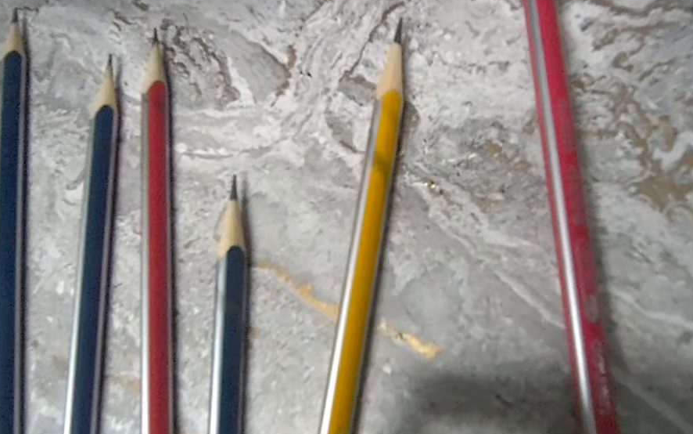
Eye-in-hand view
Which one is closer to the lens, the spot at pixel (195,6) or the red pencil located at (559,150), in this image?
The red pencil located at (559,150)
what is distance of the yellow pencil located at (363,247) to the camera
12 centimetres
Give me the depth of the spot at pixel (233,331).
14 centimetres
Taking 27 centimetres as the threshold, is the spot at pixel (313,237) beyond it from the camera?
No
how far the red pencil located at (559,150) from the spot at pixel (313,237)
6 centimetres
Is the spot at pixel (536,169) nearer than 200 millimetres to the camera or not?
Yes
